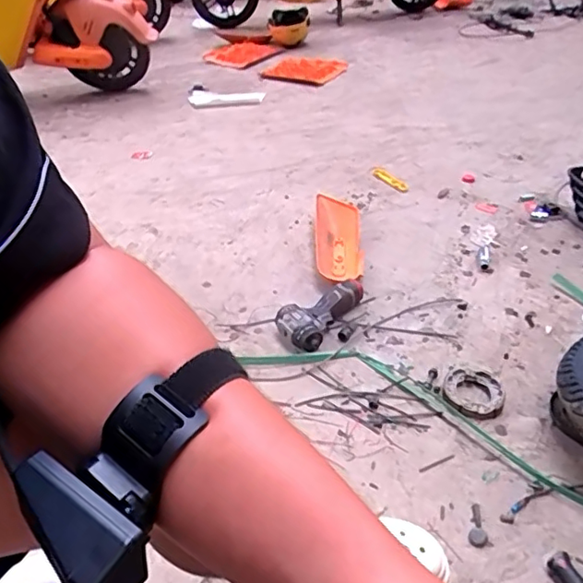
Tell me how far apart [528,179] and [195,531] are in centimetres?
171.8

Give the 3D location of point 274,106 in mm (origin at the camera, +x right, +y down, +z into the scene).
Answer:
(-69, -753, 2310)

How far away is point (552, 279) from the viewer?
1287 millimetres

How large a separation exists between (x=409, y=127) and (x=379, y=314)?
1.06 metres

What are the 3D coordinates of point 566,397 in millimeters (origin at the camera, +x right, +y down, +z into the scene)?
(430, 165, 886)

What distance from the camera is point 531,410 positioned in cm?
100.3

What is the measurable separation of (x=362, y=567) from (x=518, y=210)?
1.49 meters

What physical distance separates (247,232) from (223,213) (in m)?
0.14

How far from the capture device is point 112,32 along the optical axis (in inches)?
96.59

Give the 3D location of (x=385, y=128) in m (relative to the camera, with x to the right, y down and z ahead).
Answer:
(0.347, -0.603, 2.101)

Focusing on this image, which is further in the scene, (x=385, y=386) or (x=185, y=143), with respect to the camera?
(x=185, y=143)

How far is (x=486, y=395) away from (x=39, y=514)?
2.998 ft

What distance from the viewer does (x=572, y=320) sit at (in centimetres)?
119.8

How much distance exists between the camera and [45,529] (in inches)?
9.12

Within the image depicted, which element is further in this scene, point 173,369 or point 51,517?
point 173,369

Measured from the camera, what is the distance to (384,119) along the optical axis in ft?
7.09

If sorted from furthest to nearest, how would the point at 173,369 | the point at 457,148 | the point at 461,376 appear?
the point at 457,148, the point at 461,376, the point at 173,369

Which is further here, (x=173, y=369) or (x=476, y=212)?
(x=476, y=212)

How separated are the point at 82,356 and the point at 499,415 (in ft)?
2.87

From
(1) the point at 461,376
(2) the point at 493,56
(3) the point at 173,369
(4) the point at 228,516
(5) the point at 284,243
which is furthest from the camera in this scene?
(2) the point at 493,56

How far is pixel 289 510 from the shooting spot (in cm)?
22.4

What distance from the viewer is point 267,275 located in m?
1.38

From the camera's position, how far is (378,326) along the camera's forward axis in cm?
120.0
